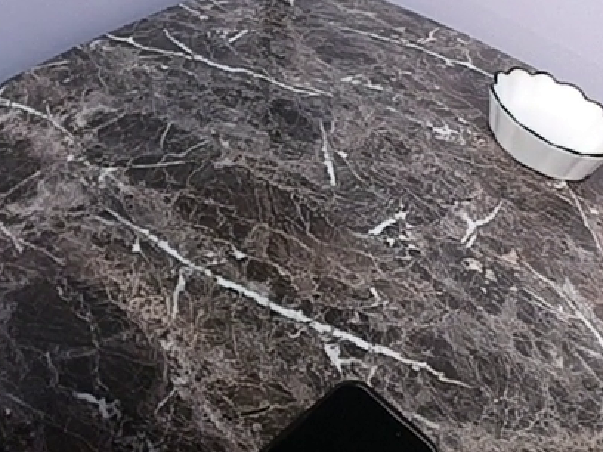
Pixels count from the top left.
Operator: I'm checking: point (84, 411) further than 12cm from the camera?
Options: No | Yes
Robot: Yes
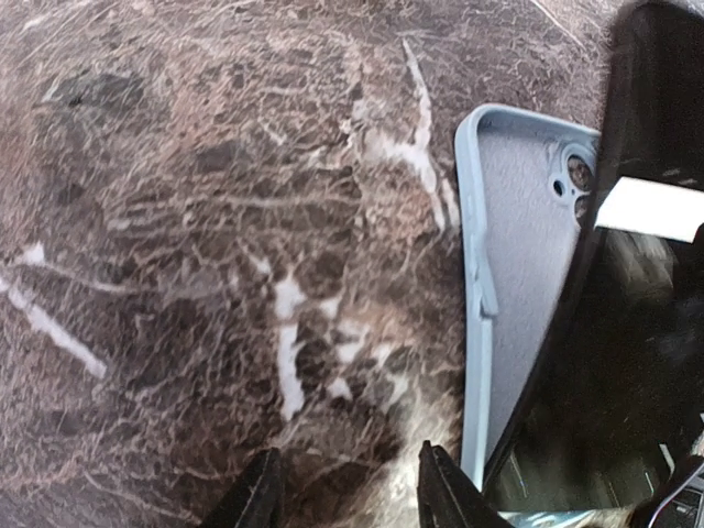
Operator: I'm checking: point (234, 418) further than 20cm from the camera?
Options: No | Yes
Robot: No
